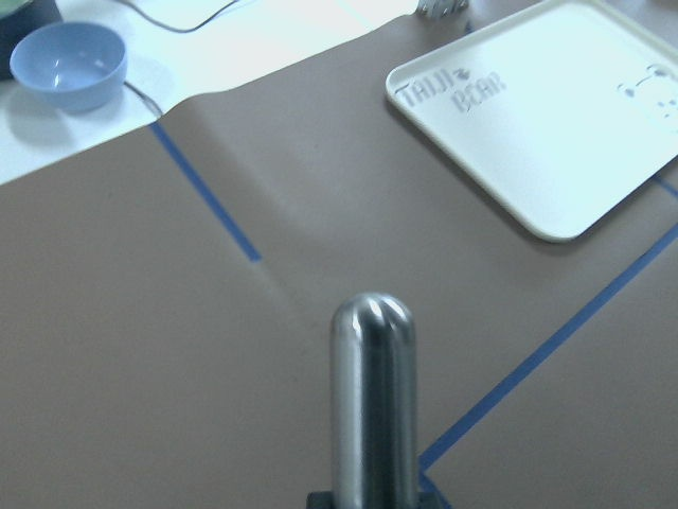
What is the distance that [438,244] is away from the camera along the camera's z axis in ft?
1.471

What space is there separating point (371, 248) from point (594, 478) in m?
0.244

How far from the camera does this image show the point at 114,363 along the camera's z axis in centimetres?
36.2

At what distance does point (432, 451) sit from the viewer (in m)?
0.354

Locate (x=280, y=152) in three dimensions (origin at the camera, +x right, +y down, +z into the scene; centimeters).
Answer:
(-5.9, -10.4, 48.6)

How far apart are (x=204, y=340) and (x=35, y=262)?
0.511 ft

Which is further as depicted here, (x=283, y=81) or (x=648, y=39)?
(x=648, y=39)

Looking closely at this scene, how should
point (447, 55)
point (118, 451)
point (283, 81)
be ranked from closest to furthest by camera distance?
point (118, 451) < point (283, 81) < point (447, 55)

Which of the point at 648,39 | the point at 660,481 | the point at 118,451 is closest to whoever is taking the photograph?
the point at 118,451

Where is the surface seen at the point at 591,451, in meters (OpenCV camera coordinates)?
(0.187, 0.144, 0.365)

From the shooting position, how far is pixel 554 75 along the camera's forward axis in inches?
23.28

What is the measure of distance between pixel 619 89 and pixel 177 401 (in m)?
0.597

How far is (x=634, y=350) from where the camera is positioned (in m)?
0.413

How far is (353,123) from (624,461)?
1.260 ft

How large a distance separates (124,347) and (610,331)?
0.396m

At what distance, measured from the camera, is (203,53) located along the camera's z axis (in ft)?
2.326

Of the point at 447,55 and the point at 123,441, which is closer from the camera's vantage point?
the point at 123,441

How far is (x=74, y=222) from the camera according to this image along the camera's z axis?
1.382 feet

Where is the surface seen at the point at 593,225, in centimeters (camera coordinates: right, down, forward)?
(24.8, -3.1, 48.0)

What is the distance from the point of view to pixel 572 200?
49.1cm

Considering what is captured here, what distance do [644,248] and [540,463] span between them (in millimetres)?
245

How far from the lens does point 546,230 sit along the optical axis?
46.7cm

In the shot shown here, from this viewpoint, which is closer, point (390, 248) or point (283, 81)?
point (390, 248)
